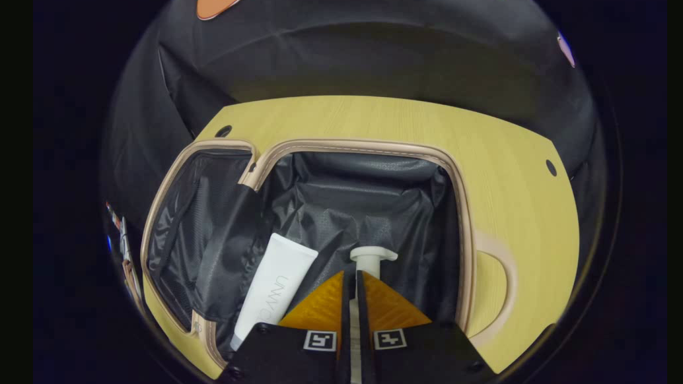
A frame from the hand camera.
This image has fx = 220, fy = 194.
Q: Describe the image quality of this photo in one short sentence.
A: The photo has strong fisheye distortion with dark edges, but the middle is lit well enough to make out the objects.
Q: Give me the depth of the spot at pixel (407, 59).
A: 0.402 m.
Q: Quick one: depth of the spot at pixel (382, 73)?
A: 0.447 m.
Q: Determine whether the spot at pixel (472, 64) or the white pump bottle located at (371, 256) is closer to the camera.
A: The white pump bottle located at (371, 256).
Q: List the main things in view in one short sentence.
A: An open case with a black lining, a white tube, a white pump-top container and a gripper with orange fingers are in view on a yellowish wooden surface.
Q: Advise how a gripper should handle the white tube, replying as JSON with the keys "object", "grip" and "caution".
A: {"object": "white tube", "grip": "pinch it gently across its body", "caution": "avoid squeezing hard, as the contents could be forced out"}
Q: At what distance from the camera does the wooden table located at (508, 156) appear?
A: 0.309 m.
